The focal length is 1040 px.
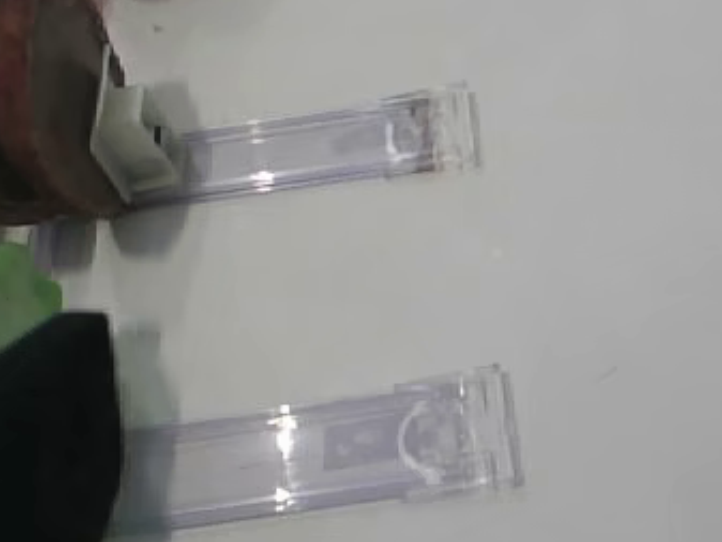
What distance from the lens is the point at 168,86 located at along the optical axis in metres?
0.455

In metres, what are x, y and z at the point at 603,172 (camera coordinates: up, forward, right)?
(0.037, 0.388, 0.092)

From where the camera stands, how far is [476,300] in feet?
1.219

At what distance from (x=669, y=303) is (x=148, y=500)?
0.605 feet

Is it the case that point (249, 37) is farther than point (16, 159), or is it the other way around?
point (249, 37)

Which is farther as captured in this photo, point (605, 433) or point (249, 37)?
point (249, 37)

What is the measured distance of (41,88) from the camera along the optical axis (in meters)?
0.356

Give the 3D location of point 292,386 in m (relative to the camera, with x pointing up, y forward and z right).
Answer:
(-0.039, 0.368, -0.023)

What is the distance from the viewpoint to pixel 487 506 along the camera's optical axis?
0.333 meters

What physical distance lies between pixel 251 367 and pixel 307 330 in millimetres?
23

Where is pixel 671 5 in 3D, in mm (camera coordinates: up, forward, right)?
(112, 426, 131)

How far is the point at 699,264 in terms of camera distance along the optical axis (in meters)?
0.361

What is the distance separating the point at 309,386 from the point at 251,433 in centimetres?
2.4

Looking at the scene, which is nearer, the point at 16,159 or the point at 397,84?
the point at 16,159

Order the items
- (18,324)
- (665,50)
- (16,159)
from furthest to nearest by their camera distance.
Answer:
(665,50), (16,159), (18,324)

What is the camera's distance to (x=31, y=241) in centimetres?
42.4

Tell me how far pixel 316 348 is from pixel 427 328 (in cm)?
4.0

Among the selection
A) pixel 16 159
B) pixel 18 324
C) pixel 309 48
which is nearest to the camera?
pixel 18 324

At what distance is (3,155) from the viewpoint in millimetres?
383

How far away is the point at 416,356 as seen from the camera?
1.197ft

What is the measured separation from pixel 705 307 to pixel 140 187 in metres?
0.218

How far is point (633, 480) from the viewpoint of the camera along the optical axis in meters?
0.328

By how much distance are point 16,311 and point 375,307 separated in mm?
119
